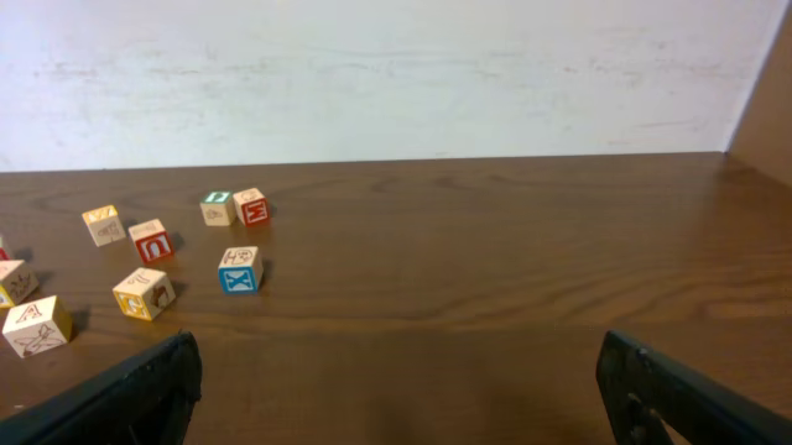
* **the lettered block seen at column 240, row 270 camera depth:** 350 mm
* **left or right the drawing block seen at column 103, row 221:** left
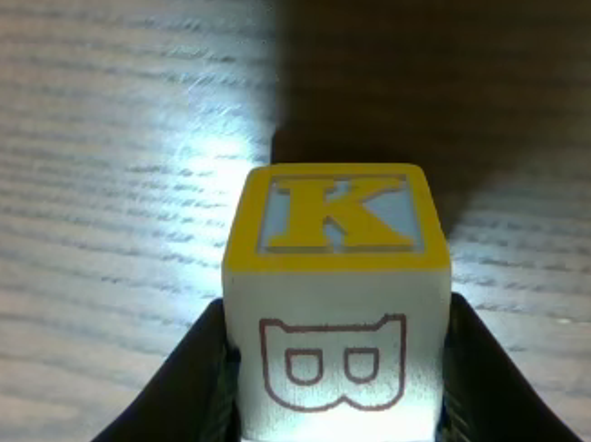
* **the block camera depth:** 73 mm
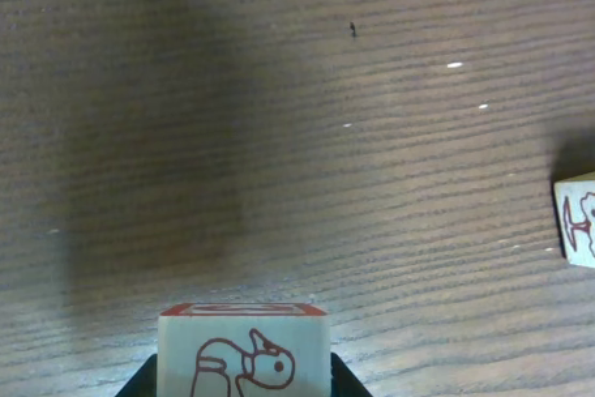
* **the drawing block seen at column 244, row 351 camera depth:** 76 mm
